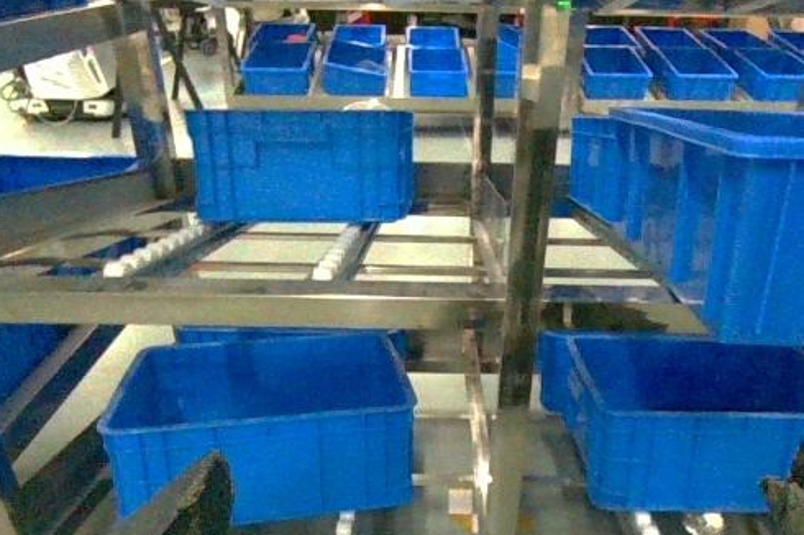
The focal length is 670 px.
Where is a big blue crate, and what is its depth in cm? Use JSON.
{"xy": [345, 458], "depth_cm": 95.0}
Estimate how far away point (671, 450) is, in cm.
97.6
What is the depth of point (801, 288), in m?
0.54
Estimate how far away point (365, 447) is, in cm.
95.1
